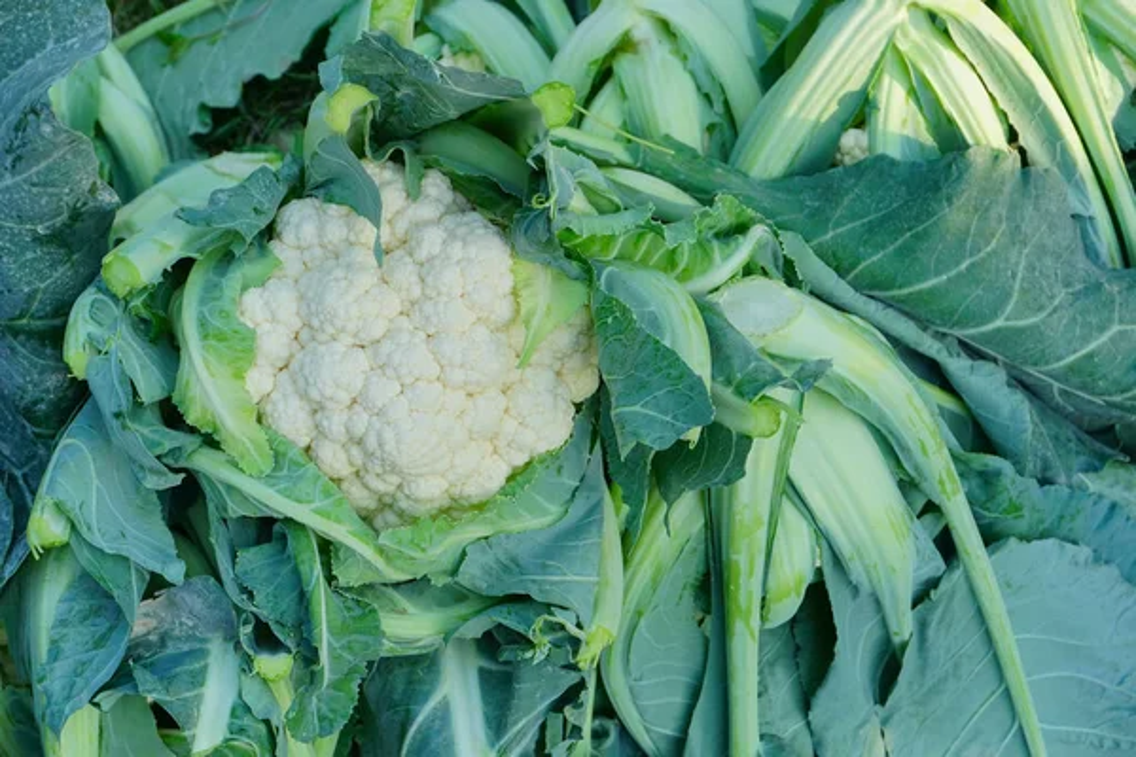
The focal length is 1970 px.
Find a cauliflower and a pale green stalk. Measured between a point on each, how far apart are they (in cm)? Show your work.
Cauliflower: pixel (408, 351), depth ~ 84.9 cm
Pale green stalk: pixel (856, 506), depth ~ 89.3 cm
Difference across the image ~ 21.1 cm
Depth difference = 89.3 - 84.9 = 4.4 cm
Total distance = sqrt(difference across the image**2 + depth difference**2) = sqrt(21.1**2 + 4.4**2) = 21.6 cm
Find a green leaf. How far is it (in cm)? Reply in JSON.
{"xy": [974, 383], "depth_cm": 92.9}
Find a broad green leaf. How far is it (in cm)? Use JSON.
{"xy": [981, 275], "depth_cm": 91.0}
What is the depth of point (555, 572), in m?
0.858
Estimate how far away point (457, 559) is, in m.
0.855
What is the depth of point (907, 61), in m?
0.932
